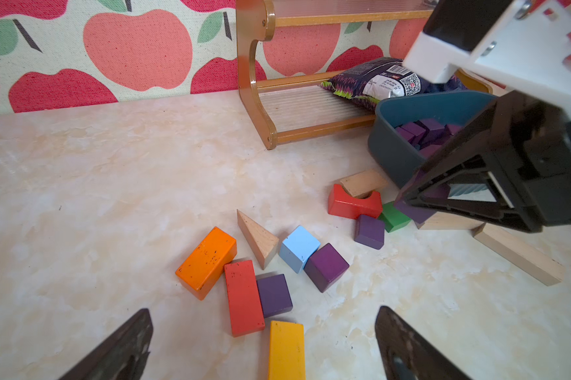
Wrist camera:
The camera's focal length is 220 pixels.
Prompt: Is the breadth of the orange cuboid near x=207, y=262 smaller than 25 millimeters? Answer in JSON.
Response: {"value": false}

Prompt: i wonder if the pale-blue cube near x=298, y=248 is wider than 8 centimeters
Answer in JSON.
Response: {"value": false}

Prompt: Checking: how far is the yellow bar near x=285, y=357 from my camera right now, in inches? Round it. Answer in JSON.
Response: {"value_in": 7}

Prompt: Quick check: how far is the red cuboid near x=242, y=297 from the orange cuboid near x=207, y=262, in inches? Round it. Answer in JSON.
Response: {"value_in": 2}

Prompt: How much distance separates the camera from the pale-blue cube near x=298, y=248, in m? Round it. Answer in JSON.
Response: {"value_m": 0.23}

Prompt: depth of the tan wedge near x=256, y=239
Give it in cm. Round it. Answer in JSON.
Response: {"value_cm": 23}

